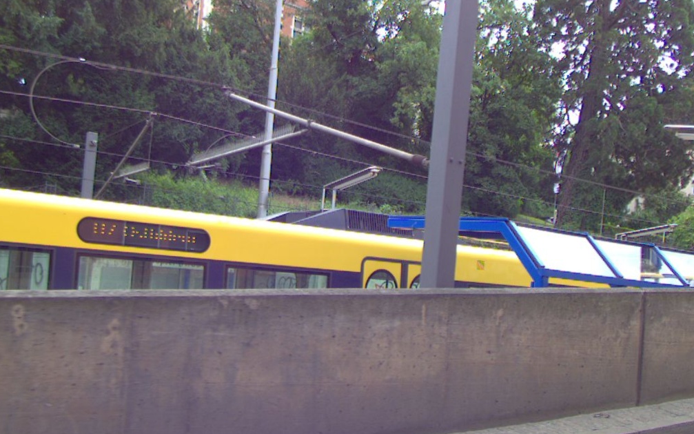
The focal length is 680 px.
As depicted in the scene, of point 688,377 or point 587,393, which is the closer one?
point 587,393

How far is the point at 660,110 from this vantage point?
37.6 m

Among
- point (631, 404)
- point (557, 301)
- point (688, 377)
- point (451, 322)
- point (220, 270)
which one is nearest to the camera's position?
point (451, 322)

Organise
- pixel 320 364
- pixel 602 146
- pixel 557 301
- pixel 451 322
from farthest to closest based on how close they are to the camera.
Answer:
pixel 602 146
pixel 557 301
pixel 451 322
pixel 320 364

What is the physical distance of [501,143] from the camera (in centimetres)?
4690

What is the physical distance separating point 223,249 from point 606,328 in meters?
4.02

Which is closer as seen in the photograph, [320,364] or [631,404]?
[320,364]

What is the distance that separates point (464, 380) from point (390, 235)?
12.9 feet

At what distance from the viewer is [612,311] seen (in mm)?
6536

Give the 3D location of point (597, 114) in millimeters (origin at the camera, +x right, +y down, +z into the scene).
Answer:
(13221, -5201, 37970)

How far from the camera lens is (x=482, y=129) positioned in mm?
39611

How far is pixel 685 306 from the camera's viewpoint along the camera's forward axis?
7214 millimetres

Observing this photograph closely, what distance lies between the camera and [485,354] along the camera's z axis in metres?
5.53

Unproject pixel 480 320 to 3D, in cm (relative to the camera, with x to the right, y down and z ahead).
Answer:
(105, 80, 550)

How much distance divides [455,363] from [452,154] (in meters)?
1.59

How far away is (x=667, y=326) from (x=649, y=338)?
385 mm

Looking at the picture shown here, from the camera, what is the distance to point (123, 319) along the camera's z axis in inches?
148

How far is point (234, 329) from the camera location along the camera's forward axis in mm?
4189

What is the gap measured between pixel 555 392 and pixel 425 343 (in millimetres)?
1595

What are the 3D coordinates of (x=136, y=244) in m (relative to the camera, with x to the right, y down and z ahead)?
(-2.25, 0.28, 7.03)

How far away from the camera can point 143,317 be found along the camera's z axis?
151 inches

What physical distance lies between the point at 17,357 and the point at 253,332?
4.69 feet

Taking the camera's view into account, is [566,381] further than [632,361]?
No
